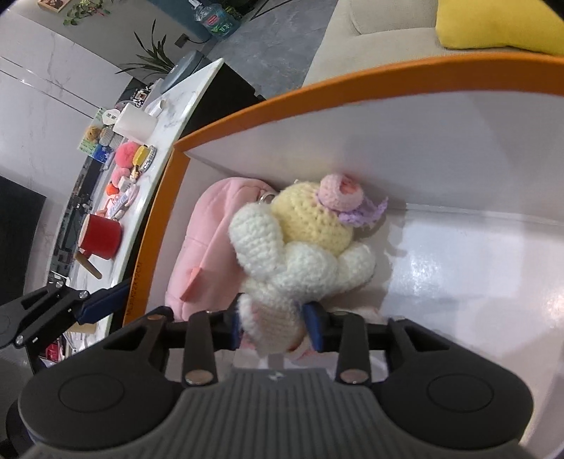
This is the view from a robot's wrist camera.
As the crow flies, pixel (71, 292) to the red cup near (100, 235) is 0.382 m.
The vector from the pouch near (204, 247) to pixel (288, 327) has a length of 0.076 m.
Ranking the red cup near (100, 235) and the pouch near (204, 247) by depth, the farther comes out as the red cup.
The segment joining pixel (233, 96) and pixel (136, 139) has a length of 0.324 m.
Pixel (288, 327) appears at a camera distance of 0.120 m.
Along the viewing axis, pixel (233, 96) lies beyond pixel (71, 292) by 0.491 m.
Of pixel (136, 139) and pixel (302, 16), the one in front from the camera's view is pixel (136, 139).
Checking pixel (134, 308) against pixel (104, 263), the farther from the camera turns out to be pixel (104, 263).
